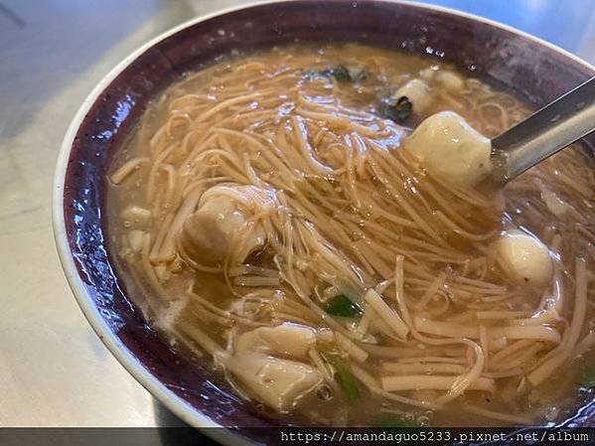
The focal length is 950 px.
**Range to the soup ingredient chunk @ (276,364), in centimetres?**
25.5cm

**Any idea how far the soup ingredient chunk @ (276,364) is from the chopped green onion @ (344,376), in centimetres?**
1.9cm

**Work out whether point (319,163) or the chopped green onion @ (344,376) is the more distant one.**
point (319,163)

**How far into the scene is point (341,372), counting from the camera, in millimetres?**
260mm

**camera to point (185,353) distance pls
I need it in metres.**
0.258m

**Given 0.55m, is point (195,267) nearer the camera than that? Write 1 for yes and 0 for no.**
1

